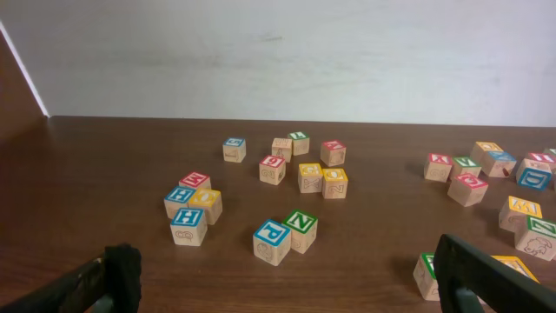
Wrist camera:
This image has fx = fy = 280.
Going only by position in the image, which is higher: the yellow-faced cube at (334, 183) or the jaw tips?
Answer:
The yellow-faced cube at (334, 183) is higher in the image.
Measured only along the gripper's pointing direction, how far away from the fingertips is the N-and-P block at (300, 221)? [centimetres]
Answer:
About 17.5 centimeters, forward only.
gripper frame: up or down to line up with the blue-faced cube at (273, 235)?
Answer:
In the gripper's frame, pointing straight at the blue-faced cube at (273, 235) requires the gripper to move down.
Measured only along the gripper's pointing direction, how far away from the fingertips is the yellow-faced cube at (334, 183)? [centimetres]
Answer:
About 25.4 centimeters, forward only.
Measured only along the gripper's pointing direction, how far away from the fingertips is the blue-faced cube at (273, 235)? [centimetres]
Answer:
About 15.4 centimeters, forward only.
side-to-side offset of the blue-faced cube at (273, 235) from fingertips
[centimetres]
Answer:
0.4 centimeters to the left to line up with the blue-faced cube at (273, 235).
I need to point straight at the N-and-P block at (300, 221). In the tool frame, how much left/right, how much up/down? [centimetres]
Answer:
To center the N-and-P block at (300, 221) on the tool axis, the gripper moves 2.5 centimeters to the right and 12.6 centimeters down.
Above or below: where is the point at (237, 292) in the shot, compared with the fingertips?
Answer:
In the shot, the point at (237, 292) is below the fingertips.
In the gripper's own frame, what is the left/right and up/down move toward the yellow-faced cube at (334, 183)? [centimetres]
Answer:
The sideways and vertical offset from the gripper's axis to the yellow-faced cube at (334, 183) is 7.6 centimeters to the right and 12.5 centimeters down.
